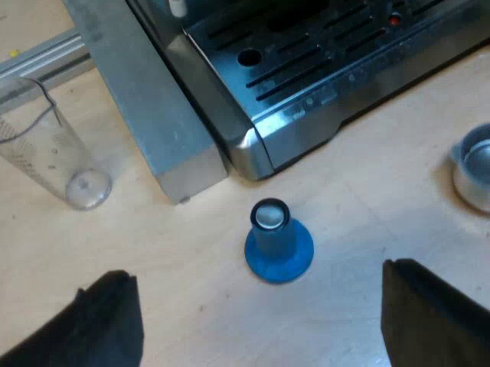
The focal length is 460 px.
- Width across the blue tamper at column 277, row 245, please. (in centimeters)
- approx. 4.9 centimeters
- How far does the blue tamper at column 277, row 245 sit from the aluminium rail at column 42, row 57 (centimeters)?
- approx. 29.9 centimeters
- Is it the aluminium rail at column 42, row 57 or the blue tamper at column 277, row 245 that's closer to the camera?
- the blue tamper
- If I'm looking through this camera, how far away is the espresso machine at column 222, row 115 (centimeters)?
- approx. 34.8 centimeters
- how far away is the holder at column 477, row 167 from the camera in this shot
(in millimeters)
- approx. 343 millimeters
